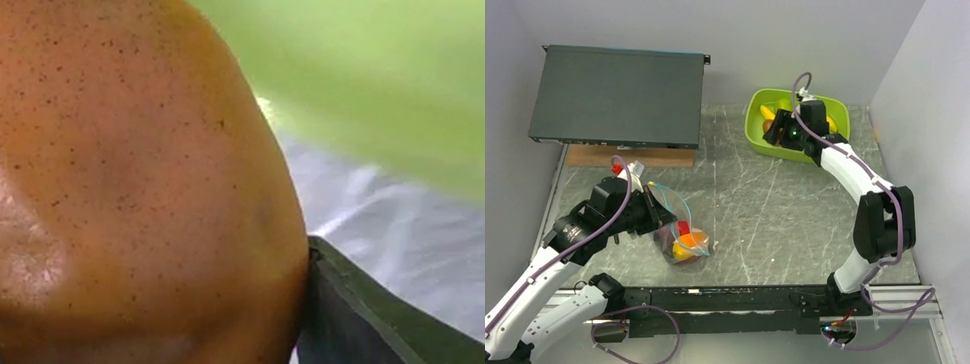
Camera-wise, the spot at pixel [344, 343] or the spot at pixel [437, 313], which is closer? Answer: spot at pixel [344, 343]
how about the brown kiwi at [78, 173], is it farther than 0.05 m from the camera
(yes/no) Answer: Yes.
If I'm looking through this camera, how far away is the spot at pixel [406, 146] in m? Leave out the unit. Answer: 0.212
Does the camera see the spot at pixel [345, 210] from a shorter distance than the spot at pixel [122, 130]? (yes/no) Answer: No.
